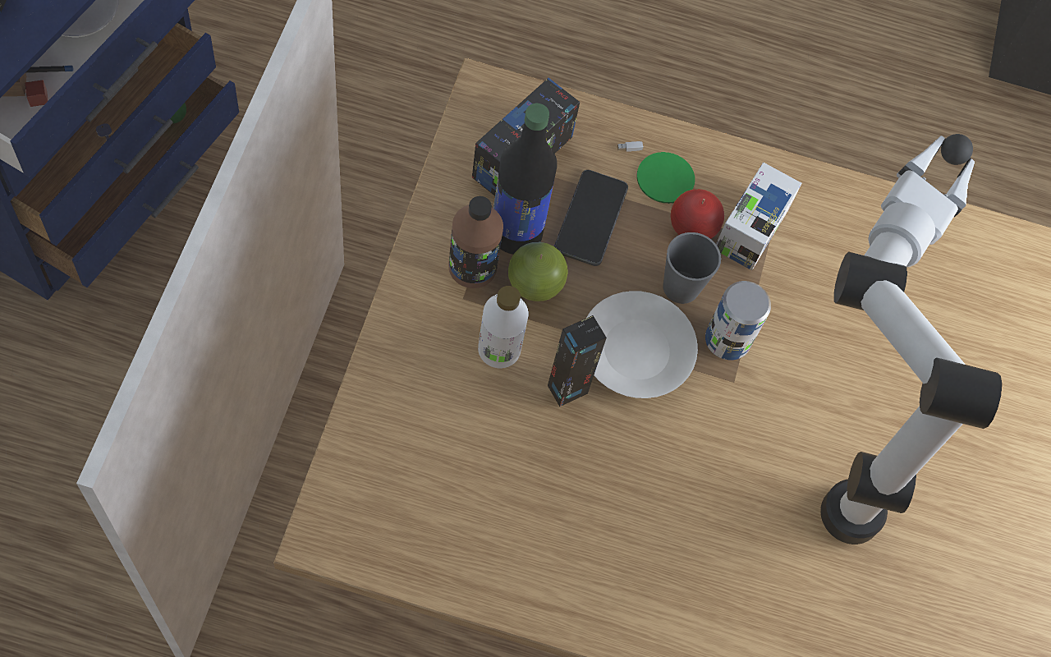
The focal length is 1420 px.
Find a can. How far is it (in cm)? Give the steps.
Pixel: (737, 320)
Edge pixels: (716, 309), (759, 331)
Size in the image = √((759 − 716)² + (331 − 309)²) = 48 px
Real size ≈ 6.5 cm
Distance = focal length × real size / size in the image = 1420 × 6.5 / 48 = 192.3 cm
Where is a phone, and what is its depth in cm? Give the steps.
Pixel: (591, 218)
Edge pixels: (568, 209), (614, 226)
Size in the image = √((614 − 568)² + (226 − 209)²) = 49 px
Real size ≈ 7.2 cm
Distance = focal length × real size / size in the image = 1420 × 7.2 / 49 = 208.7 cm
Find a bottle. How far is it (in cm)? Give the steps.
Pixel: (525, 182)
Edge pixels: (498, 173), (553, 184)
Size in the image = √((553 − 498)² + (184 − 173)²) = 56 px
Real size ≈ 7.4 cm
Distance = focal length × real size / size in the image = 1420 × 7.4 / 56 = 187.6 cm
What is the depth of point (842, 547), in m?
1.887
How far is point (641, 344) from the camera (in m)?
1.986
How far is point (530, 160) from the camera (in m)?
1.840
